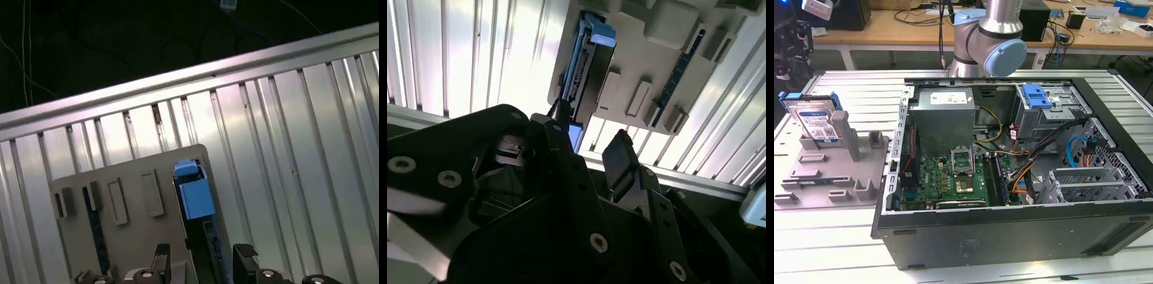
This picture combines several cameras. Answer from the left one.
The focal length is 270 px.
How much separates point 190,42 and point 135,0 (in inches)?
12.62

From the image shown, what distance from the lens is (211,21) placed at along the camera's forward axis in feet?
4.027

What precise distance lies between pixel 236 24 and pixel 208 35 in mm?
133

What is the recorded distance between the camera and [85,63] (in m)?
1.228

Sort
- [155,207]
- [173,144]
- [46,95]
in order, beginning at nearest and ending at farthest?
[155,207], [173,144], [46,95]

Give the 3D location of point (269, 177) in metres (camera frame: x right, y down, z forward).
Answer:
(0.104, 0.048, 0.350)

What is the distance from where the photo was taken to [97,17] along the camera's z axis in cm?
123.7

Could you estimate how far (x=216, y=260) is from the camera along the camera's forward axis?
191 millimetres

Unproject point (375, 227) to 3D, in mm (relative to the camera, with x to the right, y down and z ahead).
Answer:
(242, 111, 343)

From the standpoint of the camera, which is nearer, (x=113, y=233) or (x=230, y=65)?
(x=113, y=233)

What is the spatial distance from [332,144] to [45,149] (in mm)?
384

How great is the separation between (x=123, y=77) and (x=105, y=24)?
0.262 m

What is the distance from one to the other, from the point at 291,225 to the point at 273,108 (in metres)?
0.156

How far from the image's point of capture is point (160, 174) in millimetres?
341

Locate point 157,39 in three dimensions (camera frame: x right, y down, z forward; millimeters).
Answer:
(-147, -462, 1226)

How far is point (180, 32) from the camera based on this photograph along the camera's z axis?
1.226 meters

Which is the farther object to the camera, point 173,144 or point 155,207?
point 173,144

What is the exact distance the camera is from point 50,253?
34.4 centimetres

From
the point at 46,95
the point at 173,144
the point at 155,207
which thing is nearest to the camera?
the point at 155,207

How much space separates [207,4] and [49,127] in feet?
3.598

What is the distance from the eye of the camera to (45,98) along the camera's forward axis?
122.5cm

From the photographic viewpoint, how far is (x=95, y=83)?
122.3 centimetres
